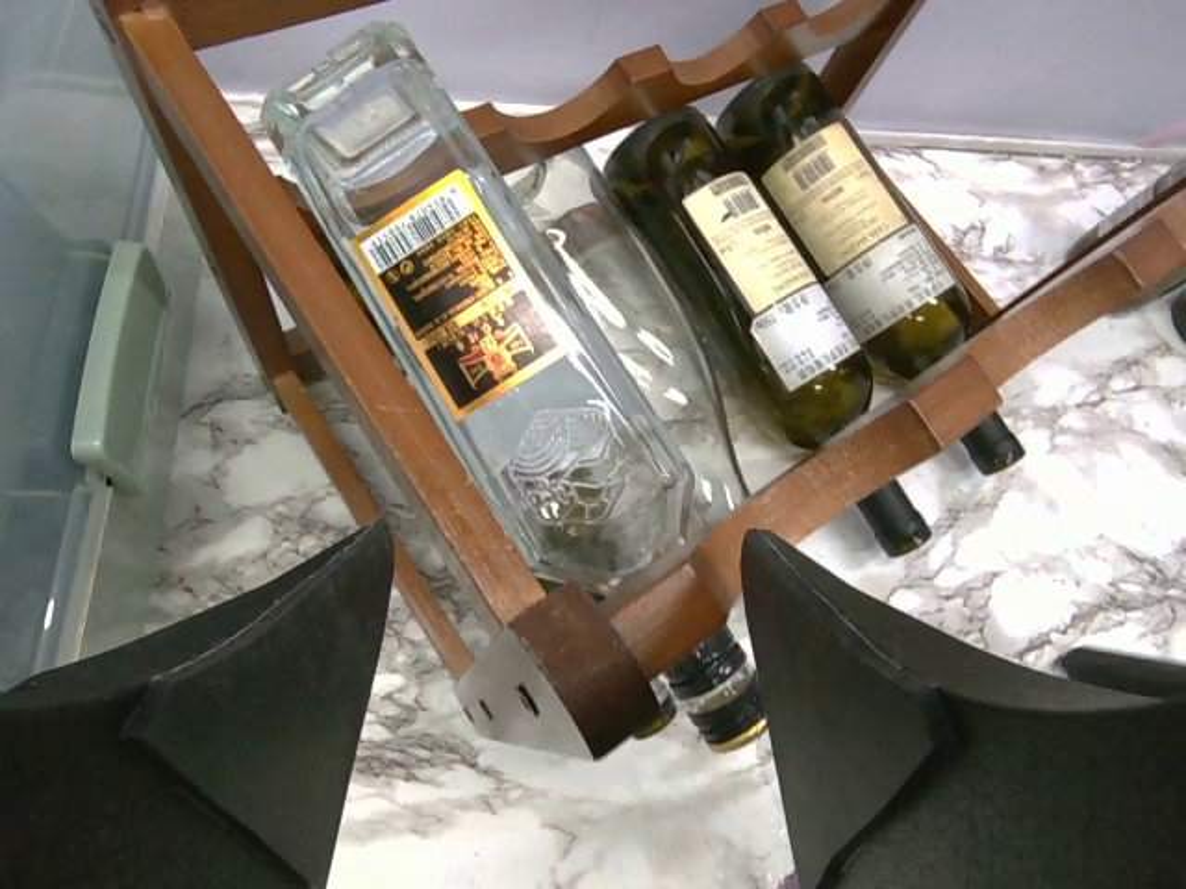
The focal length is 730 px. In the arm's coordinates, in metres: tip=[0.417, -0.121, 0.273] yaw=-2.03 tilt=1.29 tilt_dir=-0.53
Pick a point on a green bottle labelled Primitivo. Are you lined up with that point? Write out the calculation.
Green bottle labelled Primitivo: at (892, 286)
Where the gripper would land if lowered vertically: (471, 677)
Gap right in the image ~ 0.233 m
Gap up in the image ~ 0.226 m
Image right, in the arm's axes = (cos(yaw), sin(yaw)) = (cos(-2.03), sin(-2.03)) = (-0.443, -0.896)
Image up, in the arm's axes = (-sin(yaw), cos(yaw)) = (0.896, -0.443)
Move = gap right * image right + gap up * image up = 0.233 * (-0.443, -0.896) + 0.226 * (0.896, -0.443) = (0.099, -0.309) m
New position = tip + move = (0.417, -0.121) + (0.099, -0.309) = (0.516, -0.430) m
Distance to move = sqrt(0.099**2 + (-0.309)**2) = 0.324 m
Lined up (within 0.02 m)? 0.324 >= 0.02, so no
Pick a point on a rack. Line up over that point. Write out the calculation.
Rack: at (558, 680)
Where the gripper would land if lowered vertically: (471, 677)
Gap right in the image ~ -0.003 m
Gap up in the image ~ -0.028 m
Image right, in the arm's axes = (cos(yaw), sin(yaw)) = (cos(-2.03), sin(-2.03)) = (-0.443, -0.896)
Image up, in the arm's axes = (-sin(yaw), cos(yaw)) = (0.896, -0.443)
Move = gap right * image right + gap up * image up = -0.003 * (-0.443, -0.896) + (-0.028) * (0.896, -0.443) = (-0.024, 0.015) m
New position = tip + move = (0.417, -0.121) + (-0.024, 0.015) = (0.393, -0.106) m
Distance to move = sqrt((-0.024)**2 + 0.015**2) = 0.028 m
Lined up to begin with (within 0.02 m)? 0.028 >= 0.02, so no
